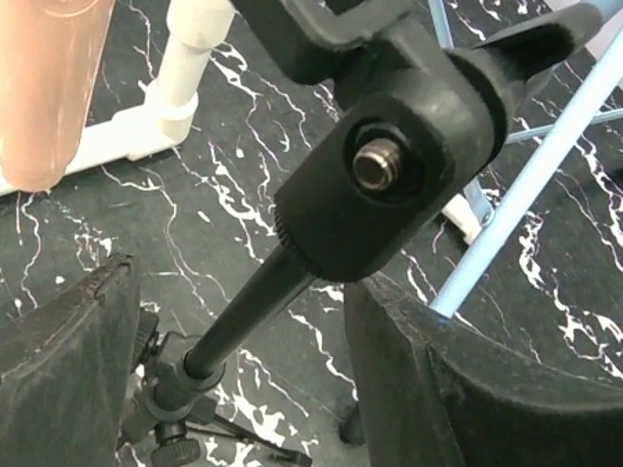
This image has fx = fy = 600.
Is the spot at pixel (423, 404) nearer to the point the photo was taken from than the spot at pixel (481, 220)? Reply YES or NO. YES
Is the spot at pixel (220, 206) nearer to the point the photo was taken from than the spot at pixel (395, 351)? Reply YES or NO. NO
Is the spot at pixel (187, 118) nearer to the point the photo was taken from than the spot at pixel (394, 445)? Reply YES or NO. NO
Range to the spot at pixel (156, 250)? ~15 in
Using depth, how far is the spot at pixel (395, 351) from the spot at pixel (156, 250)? ~12 in
